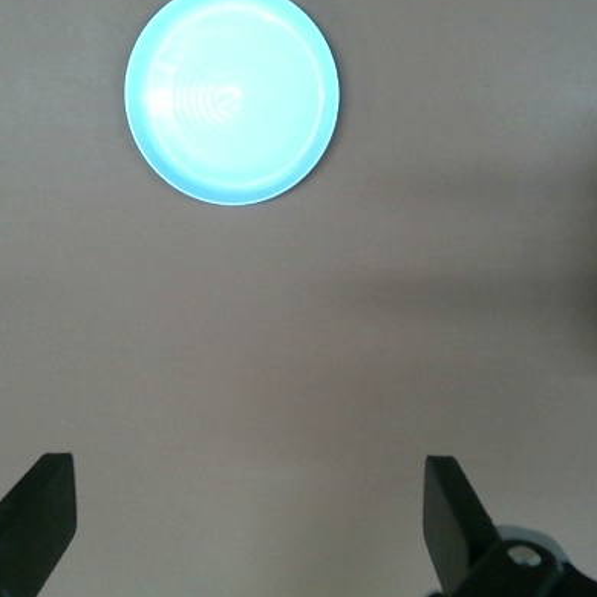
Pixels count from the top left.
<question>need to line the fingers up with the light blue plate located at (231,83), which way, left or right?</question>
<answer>For the light blue plate located at (231,83), it's left.</answer>
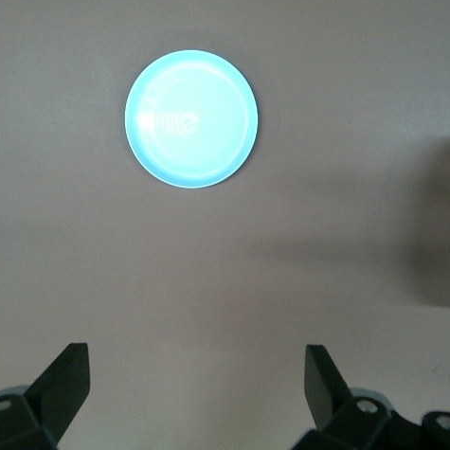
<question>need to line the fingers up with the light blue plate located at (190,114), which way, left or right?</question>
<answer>For the light blue plate located at (190,114), it's left.</answer>
